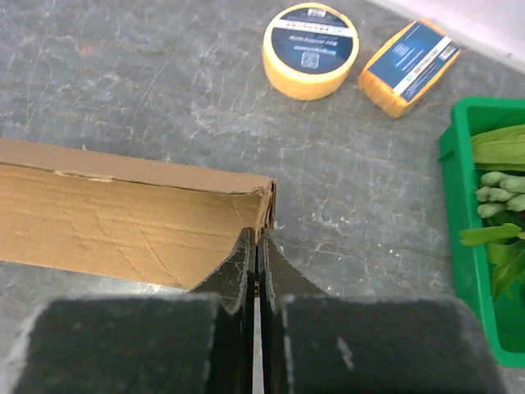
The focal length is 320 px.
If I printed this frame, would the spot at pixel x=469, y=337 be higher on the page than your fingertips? no
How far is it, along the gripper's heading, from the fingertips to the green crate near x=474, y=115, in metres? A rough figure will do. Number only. 0.19
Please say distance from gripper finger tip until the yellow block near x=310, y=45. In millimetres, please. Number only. 290
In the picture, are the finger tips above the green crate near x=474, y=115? no
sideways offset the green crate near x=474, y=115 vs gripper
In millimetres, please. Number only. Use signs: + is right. 225
